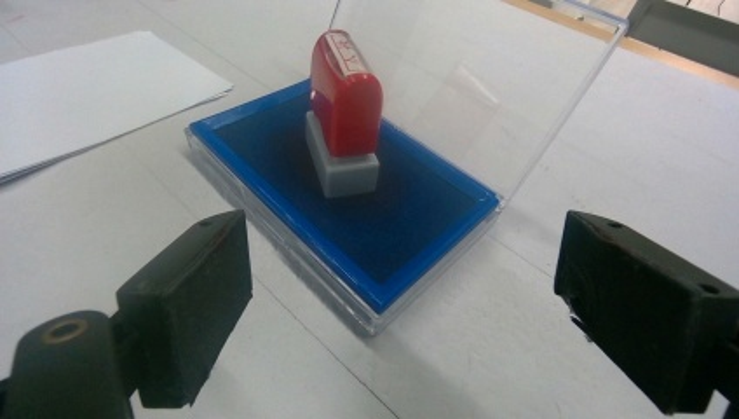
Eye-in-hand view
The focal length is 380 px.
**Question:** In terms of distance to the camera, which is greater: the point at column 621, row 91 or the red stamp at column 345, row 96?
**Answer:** the point at column 621, row 91

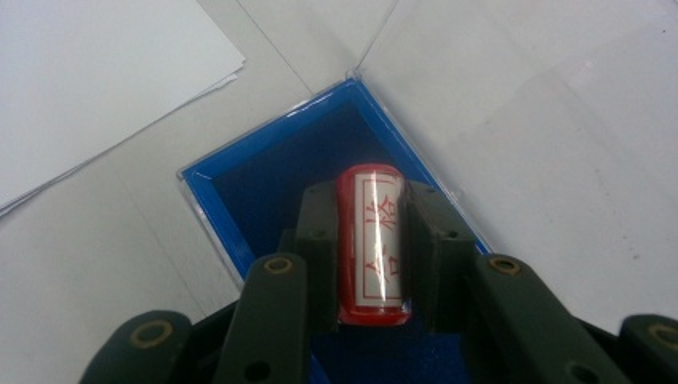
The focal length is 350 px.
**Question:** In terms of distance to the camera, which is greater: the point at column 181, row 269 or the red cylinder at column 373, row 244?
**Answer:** the point at column 181, row 269

